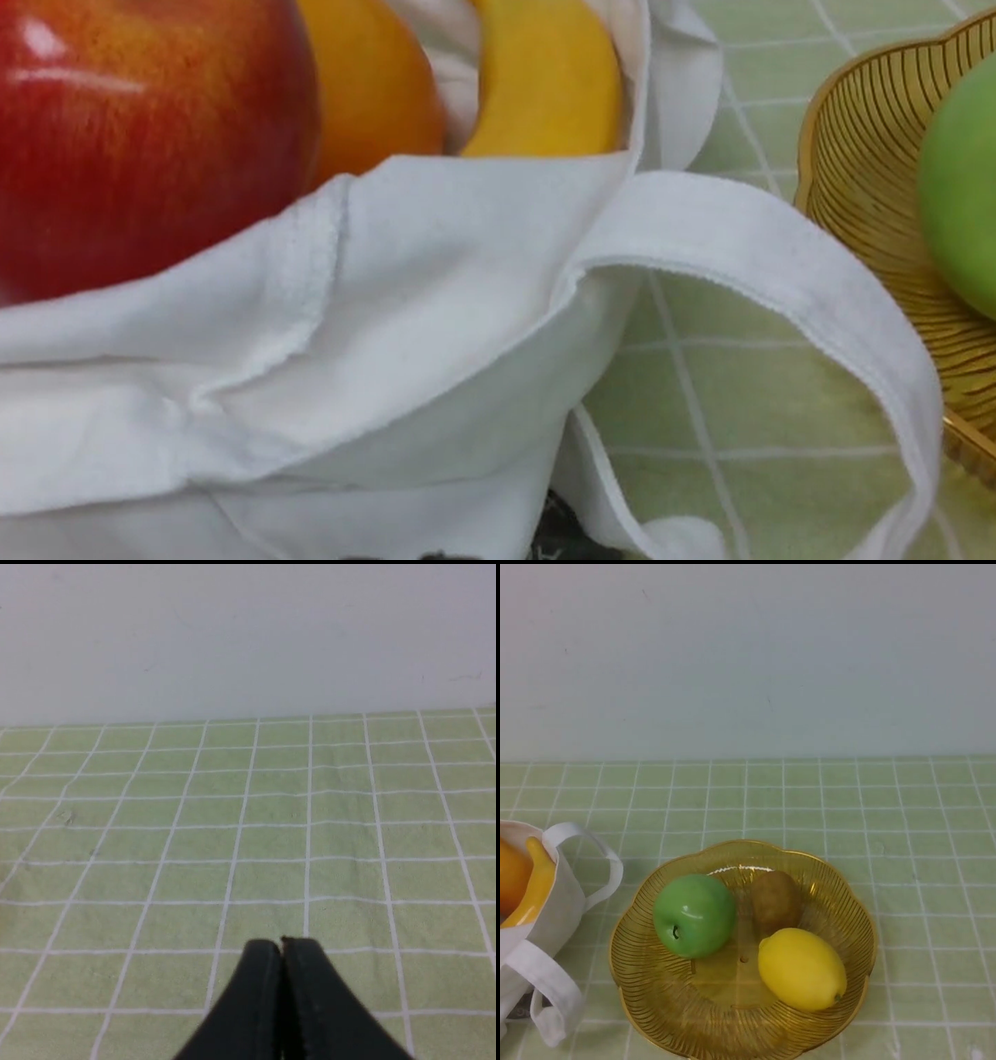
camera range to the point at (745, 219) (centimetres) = 23
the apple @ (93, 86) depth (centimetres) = 20
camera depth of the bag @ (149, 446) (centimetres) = 20
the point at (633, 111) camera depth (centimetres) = 29
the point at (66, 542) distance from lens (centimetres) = 21
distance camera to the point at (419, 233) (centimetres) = 22
